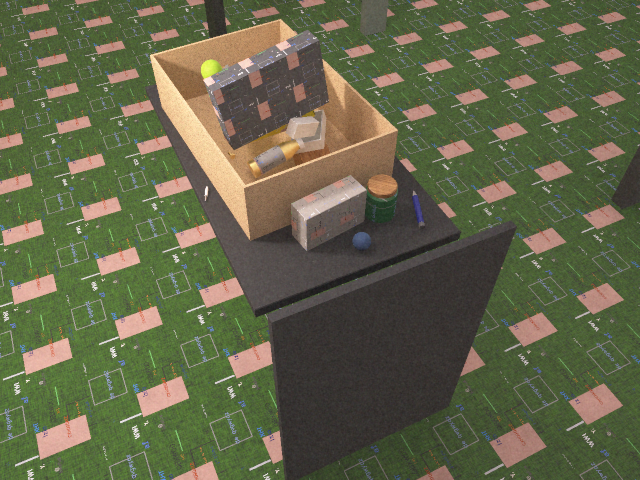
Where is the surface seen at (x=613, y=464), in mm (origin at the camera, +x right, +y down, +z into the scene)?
(860, 658, 1722)

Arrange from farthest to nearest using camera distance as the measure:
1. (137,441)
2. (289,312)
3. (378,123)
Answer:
1. (137,441)
2. (378,123)
3. (289,312)

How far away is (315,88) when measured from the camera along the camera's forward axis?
142.3cm

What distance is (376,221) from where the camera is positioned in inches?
55.56

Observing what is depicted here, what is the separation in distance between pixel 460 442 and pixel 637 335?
766 millimetres

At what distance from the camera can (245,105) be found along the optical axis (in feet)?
4.42

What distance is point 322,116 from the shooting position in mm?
1520

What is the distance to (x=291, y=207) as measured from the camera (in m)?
1.32

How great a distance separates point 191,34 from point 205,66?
1886 mm

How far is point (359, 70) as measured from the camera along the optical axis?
3079mm

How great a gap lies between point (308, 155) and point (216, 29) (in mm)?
1406

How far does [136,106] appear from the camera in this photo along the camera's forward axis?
2.86 m

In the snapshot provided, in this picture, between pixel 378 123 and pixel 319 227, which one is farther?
pixel 378 123

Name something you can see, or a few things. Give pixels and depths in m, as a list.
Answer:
- block (302, 127): 1.420 m
- box (268, 89): 1.351 m

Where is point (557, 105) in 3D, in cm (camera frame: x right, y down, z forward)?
(116.7, -66.1, 288.7)

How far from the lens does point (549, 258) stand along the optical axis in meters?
2.24

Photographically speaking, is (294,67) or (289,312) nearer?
(289,312)

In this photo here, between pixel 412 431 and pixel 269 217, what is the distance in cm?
86.0
